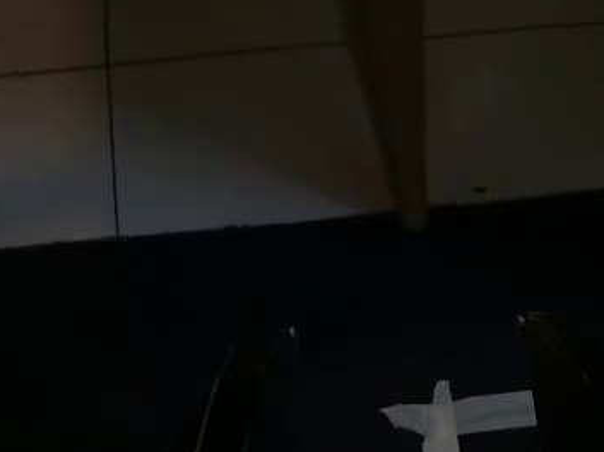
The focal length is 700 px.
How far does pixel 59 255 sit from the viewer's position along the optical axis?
62.3 cm

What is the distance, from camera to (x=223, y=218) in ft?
2.042

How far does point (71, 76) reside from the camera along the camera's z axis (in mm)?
659

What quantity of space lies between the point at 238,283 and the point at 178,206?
8.9 centimetres

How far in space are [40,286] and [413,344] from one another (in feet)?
1.076

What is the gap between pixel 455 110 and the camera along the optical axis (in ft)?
2.049

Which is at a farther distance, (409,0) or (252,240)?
(252,240)

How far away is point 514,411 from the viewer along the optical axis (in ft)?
1.883

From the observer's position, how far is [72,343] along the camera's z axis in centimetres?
60.7

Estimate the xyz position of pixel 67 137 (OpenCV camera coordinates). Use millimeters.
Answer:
(-214, -81, 646)

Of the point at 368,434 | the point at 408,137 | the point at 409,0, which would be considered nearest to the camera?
the point at 409,0

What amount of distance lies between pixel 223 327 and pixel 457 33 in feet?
1.134

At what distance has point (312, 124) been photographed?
2.082 feet

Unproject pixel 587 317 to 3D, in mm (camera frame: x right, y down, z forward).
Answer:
(250, 80, 587)

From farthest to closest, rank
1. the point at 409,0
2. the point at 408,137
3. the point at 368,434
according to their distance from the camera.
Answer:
the point at 368,434
the point at 408,137
the point at 409,0

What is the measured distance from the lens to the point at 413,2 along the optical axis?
30.8 cm

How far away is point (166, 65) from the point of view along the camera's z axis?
656mm

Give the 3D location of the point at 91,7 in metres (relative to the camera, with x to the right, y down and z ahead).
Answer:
(-0.202, -0.210, 0.673)

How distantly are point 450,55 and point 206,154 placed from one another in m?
0.245

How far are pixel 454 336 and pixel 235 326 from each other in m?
0.189

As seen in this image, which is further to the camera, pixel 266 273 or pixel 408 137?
pixel 266 273

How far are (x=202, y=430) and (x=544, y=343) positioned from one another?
0.180 feet

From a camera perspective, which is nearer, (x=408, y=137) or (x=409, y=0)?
(x=409, y=0)
